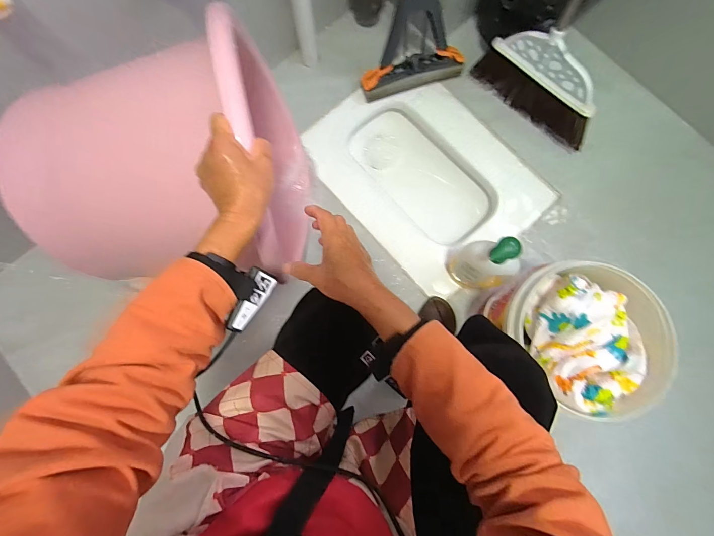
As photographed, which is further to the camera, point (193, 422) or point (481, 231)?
point (481, 231)

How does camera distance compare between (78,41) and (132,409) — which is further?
(78,41)

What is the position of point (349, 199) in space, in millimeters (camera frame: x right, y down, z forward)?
(-21, -193, 928)

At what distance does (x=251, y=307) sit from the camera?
339 millimetres

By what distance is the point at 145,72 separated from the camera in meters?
0.638

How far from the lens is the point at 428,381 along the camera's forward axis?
0.290 m

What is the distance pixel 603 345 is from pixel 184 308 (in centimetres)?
65.7

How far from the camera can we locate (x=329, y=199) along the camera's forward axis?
0.867 m

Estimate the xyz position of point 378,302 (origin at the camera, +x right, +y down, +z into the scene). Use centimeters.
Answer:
(2.1, 3.3, 32.0)

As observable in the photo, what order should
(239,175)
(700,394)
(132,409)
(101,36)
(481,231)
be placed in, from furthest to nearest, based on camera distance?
1. (700,394)
2. (481,231)
3. (101,36)
4. (239,175)
5. (132,409)

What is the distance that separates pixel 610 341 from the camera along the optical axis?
575mm

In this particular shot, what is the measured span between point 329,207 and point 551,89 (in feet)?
2.110

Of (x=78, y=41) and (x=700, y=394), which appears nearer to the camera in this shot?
(x=78, y=41)

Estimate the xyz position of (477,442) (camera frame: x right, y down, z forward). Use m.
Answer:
(0.099, 0.144, 0.271)

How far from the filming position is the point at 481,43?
93.8cm

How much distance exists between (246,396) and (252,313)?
4.60 inches

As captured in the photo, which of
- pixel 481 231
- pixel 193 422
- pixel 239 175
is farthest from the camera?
pixel 481 231

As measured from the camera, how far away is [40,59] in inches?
22.59

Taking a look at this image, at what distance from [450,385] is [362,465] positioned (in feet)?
0.730

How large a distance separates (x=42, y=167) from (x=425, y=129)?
2.799 ft

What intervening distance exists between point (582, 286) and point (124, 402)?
2.145 feet

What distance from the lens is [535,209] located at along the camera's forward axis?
2.858 feet

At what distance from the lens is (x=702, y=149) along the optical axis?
0.839 m
